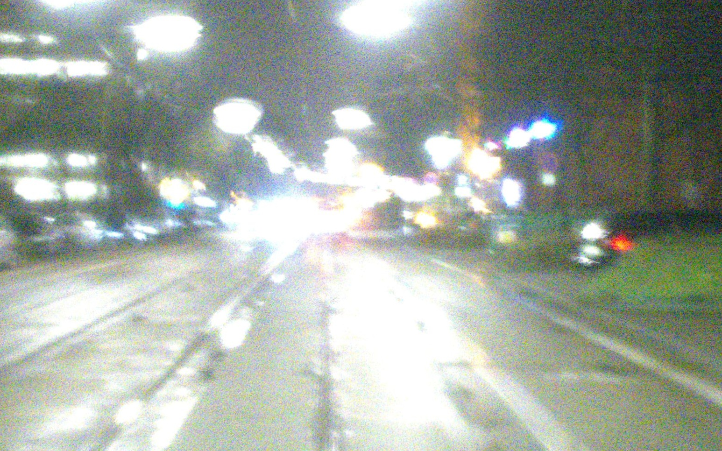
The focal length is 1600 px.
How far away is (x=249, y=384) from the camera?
13.6m

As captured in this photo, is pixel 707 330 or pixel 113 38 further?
pixel 113 38

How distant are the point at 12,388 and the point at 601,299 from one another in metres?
12.6

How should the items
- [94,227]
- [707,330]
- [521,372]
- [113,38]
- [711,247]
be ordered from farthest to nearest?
[113,38] > [94,227] > [711,247] > [707,330] > [521,372]

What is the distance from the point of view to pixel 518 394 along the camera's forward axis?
42.3 ft

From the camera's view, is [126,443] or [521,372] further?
[521,372]

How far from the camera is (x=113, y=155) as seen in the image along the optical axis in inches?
2611

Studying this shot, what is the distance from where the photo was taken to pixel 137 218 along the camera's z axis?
71639mm

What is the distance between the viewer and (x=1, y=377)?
14444 millimetres

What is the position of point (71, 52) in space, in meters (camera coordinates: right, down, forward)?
(-10.07, -5.98, 55.64)

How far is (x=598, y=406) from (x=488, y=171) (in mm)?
58009

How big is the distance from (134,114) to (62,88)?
1073cm

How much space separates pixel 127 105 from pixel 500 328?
1845 inches

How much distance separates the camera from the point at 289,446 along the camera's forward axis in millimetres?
10119

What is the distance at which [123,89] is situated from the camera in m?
63.7

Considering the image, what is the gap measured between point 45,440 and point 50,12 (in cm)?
3578

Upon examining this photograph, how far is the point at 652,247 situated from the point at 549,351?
886 cm

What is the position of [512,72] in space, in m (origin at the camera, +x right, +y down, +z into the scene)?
(4.79, -4.83, 50.85)

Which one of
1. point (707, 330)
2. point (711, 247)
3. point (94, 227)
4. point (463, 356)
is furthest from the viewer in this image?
point (94, 227)

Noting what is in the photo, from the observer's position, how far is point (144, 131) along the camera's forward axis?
7914 cm

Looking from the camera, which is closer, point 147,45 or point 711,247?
point 711,247

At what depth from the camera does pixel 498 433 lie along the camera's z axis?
10.7m

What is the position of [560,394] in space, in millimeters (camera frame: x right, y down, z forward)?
(1628, 1369, 13074)
